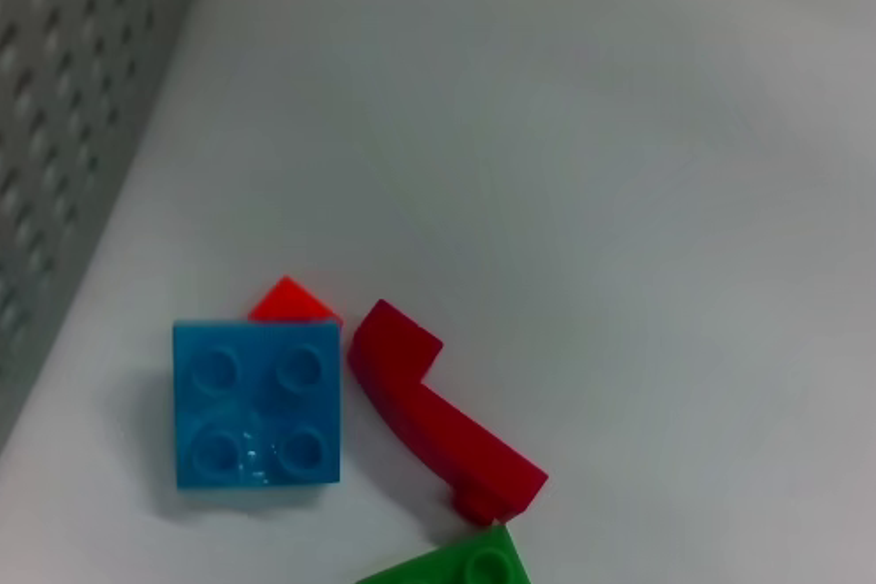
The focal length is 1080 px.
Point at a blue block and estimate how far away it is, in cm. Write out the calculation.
Pixel: (257, 386)
Endpoints: (174, 405), (340, 405)
Size in the image = 340 - 174 = 166 px
Real size: about 3.1 cm
Distance from the camera = focal length * real size / size in the image = 1080 * 3.1 / 166 = 20.2 cm
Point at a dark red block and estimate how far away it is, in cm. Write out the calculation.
Pixel: (496, 484)
Endpoints: (364, 320), (518, 512)
Size in the image = sqrt((518 - 364)^2 + (512 - 320)^2) = 246 px
Real size: about 4.7 cm
Distance from the camera = focal length * real size / size in the image = 1080 * 4.7 / 246 = 20.6 cm
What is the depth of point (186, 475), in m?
0.198
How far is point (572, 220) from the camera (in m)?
0.233
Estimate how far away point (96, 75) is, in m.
0.172
